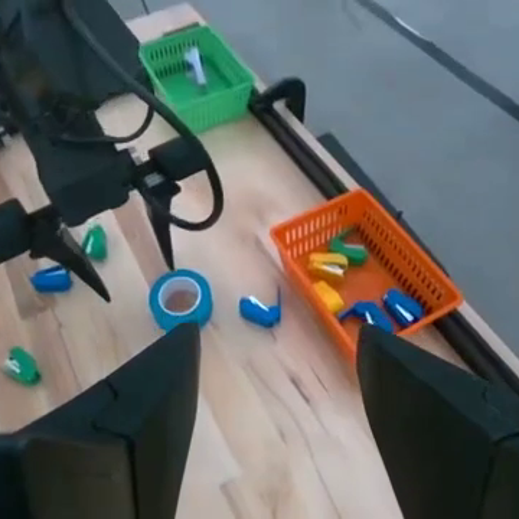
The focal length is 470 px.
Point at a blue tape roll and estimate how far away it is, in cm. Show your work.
Position in the image: (182, 280)
Edge pixels: (149, 301), (210, 296)
Apparent size = √((210 − 149)² + (301 − 296)²) = 61 px
Physical size ≈ 6.1 cm
Depth = focal length × physical size / apparent size = 470 × 6.1 / 61 = 47.0 cm
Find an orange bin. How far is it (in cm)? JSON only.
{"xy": [400, 267], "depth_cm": 46.4}
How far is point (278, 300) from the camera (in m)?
0.469
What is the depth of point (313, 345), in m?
0.449
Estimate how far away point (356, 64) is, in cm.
209.3
